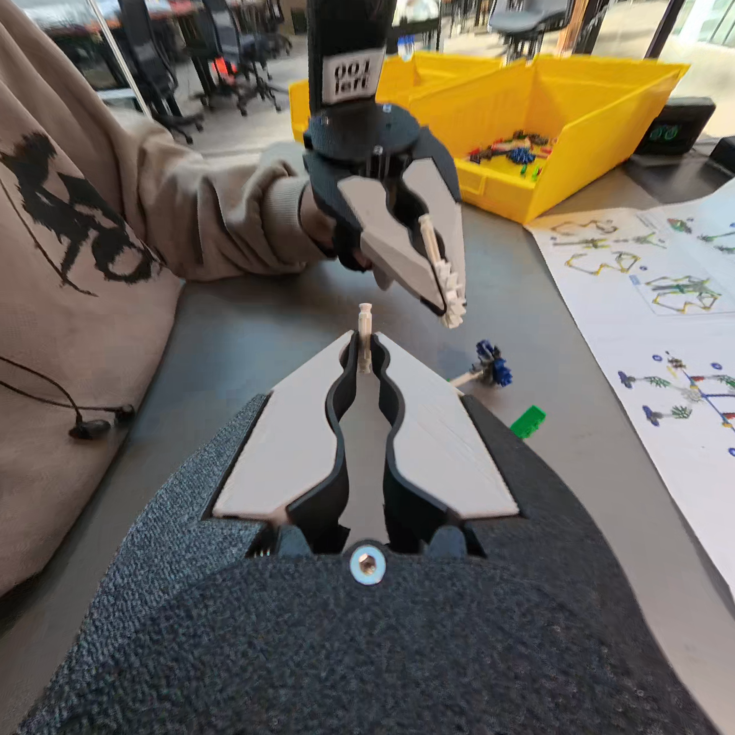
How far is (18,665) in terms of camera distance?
0.160 metres

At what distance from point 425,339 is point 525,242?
0.192 m

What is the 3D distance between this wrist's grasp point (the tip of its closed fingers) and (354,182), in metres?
0.104

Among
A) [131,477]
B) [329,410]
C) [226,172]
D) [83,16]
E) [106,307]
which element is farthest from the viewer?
[83,16]

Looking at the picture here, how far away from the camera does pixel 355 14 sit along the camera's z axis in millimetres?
156

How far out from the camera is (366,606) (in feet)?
0.156

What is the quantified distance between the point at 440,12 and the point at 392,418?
285.5 centimetres

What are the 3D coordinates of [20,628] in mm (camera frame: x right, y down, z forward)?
(-190, 143, 169)

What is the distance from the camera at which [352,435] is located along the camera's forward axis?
8.81 inches

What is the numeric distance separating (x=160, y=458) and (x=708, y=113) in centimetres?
75.3

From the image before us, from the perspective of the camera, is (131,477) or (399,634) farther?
(131,477)

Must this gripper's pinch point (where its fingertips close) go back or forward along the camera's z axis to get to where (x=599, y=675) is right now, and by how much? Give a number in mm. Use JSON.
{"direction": "back", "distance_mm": 112}

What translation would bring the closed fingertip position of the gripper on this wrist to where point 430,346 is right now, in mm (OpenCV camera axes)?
(55, -4, 117)

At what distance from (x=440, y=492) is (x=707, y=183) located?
599mm

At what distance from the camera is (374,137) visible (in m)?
0.196

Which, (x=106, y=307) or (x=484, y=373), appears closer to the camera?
(x=484, y=373)

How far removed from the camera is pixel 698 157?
44.7 cm

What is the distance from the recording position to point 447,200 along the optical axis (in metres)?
0.184

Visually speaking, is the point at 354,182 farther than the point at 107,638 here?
Yes

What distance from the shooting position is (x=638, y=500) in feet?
0.601

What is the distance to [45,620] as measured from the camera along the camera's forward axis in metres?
0.170

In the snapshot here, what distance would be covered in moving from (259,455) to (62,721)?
4.5cm

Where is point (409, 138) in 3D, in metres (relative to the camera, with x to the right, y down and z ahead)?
(0.027, -0.146, 0.197)

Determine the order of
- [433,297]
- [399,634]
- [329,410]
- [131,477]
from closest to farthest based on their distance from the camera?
[399,634] < [329,410] < [433,297] < [131,477]

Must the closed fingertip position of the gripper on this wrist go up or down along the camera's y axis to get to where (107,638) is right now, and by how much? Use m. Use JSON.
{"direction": "down", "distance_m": 0.055}

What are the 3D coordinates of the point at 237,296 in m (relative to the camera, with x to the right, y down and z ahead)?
(-0.142, -0.077, 0.336)

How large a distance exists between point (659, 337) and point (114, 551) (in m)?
0.425
